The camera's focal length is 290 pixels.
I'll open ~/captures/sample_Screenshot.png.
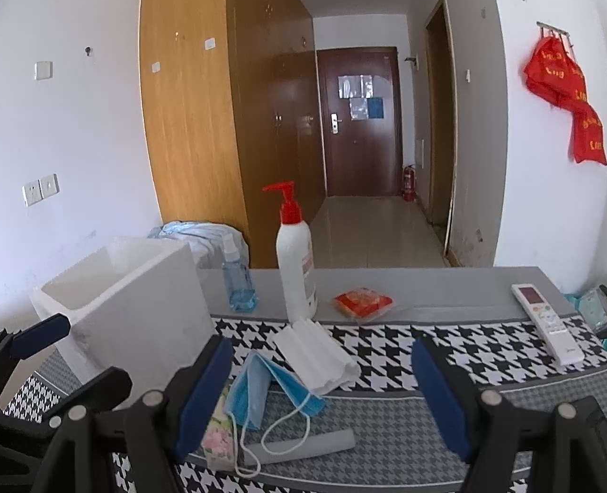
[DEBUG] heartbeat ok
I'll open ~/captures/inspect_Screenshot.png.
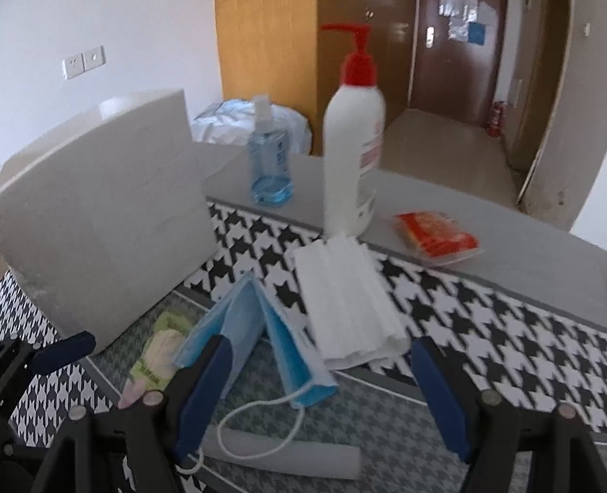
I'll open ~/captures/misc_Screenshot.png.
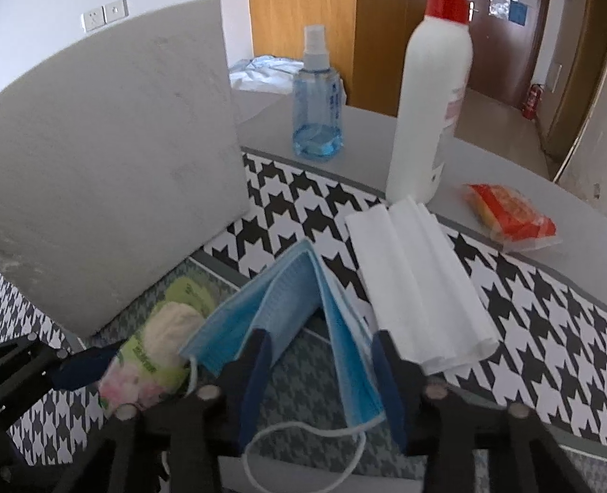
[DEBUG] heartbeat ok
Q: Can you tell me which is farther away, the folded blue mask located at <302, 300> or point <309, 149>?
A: The farther one is point <309, 149>.
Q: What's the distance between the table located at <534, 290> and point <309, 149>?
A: Best guess: 228 mm.
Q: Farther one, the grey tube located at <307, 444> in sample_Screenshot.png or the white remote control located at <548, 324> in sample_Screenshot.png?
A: The more distant is the white remote control.
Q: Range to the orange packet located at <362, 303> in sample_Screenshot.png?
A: The depth is 400 mm.
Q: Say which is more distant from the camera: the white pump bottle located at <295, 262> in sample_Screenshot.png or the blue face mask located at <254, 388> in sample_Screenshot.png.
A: That would be the white pump bottle.
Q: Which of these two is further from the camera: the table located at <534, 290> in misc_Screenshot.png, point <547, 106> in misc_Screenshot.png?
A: Point <547, 106> in misc_Screenshot.png is the farther one.
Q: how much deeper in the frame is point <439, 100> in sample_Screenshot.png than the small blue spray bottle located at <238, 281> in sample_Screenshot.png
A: by 1718 mm
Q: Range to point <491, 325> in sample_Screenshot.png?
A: I'd estimate 345 mm.
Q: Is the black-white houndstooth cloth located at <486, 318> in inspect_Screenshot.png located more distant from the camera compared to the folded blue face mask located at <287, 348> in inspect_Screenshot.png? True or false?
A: true
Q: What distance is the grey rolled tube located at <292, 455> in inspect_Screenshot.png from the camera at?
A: Close to 135 mm.
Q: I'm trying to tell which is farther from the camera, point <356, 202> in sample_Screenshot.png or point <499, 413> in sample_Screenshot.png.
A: Point <356, 202> in sample_Screenshot.png, I'd say.
